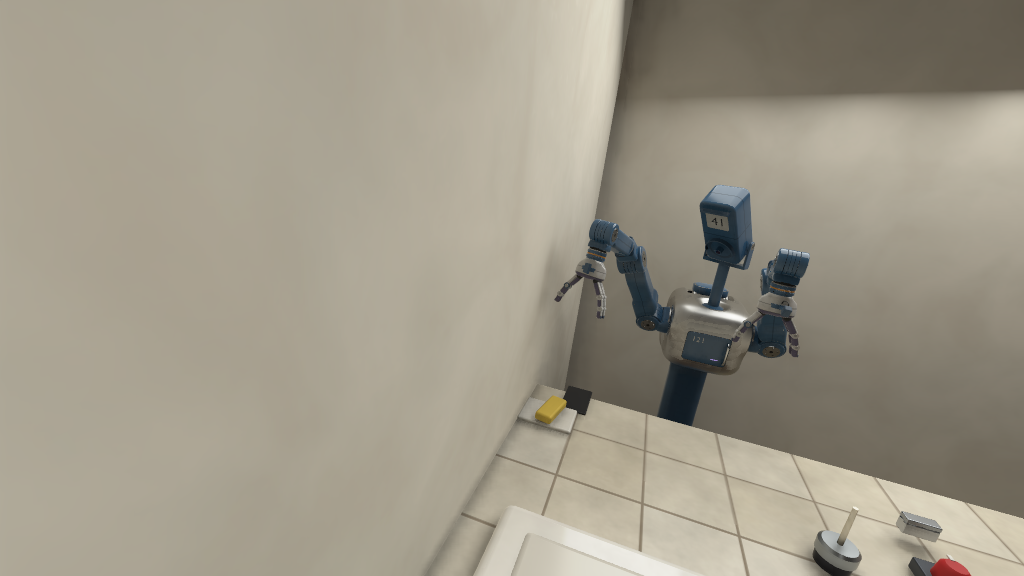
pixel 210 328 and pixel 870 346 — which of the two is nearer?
pixel 210 328

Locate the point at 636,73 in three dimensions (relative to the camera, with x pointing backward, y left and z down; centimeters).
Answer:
(-204.6, -60.6, -104.3)

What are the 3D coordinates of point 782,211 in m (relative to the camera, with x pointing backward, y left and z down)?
(-1.989, -1.280, -0.362)

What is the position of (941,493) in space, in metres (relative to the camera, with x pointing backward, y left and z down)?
(-2.060, -2.104, 1.007)

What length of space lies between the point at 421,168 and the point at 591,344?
209.5 centimetres

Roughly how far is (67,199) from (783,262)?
1.29 m

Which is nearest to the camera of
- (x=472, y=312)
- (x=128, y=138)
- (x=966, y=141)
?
(x=128, y=138)

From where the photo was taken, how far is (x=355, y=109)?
1.218 feet

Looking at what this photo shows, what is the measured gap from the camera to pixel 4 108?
0.578ft

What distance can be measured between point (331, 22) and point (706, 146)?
2.07m

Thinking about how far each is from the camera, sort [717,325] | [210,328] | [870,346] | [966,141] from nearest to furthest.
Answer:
[210,328] < [717,325] < [966,141] < [870,346]

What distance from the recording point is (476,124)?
610 millimetres

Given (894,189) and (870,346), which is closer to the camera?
(894,189)

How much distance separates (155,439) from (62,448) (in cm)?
4.7

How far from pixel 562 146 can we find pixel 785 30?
144.5cm

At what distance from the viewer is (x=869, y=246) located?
191.4 cm

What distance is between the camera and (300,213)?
0.34 meters

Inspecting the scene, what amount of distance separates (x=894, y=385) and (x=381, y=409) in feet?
8.24

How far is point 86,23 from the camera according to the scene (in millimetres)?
195

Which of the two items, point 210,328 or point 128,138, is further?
point 210,328

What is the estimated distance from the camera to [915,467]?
206.9 cm

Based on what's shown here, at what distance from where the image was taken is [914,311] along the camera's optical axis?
1918mm

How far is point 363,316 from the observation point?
445 millimetres
